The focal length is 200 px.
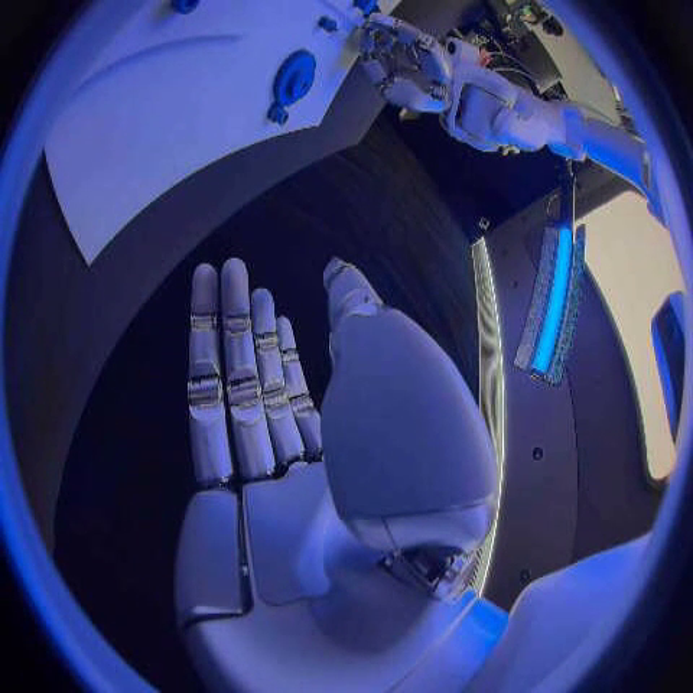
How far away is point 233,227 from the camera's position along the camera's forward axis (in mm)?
279

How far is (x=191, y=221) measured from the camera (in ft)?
0.618

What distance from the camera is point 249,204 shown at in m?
0.302

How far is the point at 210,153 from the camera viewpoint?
0.139 metres

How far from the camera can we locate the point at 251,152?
0.655 ft

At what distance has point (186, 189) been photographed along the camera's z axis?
146 mm

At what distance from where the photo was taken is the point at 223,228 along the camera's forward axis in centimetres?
26.7

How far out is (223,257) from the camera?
26.3 centimetres
